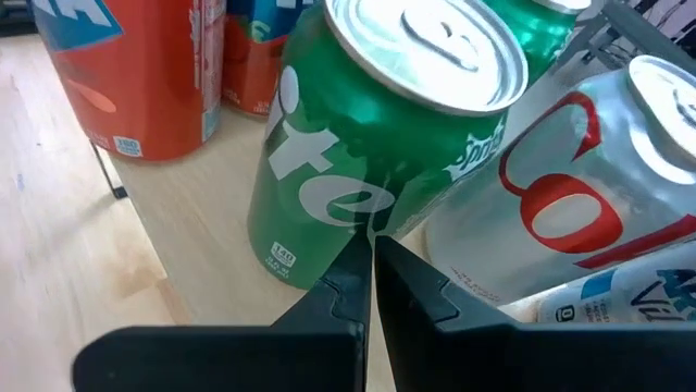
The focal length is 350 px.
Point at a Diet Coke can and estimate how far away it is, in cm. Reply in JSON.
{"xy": [587, 185], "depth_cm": 11.4}
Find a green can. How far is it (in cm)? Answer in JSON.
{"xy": [370, 163], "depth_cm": 9.0}
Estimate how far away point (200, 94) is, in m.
0.15
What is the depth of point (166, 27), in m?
0.11
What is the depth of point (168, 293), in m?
0.28
